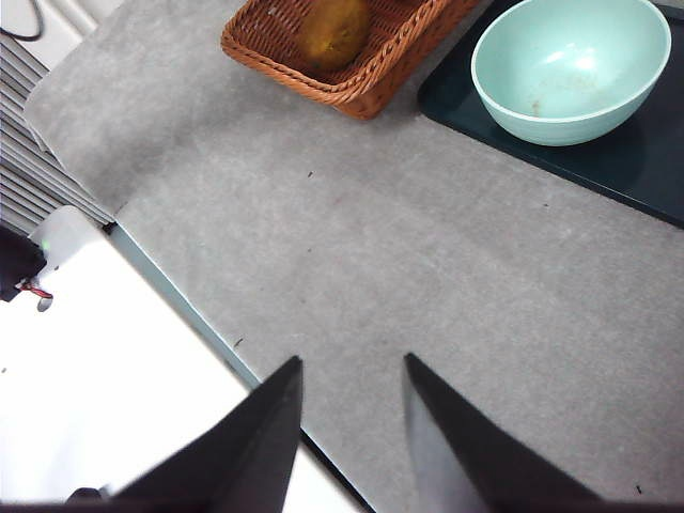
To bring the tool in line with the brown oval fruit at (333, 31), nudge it left.
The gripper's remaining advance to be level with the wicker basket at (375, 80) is 28.8 cm.
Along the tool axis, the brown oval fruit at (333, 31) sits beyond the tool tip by 35.7 cm.
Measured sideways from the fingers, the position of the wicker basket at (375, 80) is 1.9 cm right.
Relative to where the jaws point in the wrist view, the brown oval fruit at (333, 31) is 10.1 cm up.
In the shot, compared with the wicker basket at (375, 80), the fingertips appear lower.
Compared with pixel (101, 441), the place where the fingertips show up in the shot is higher.
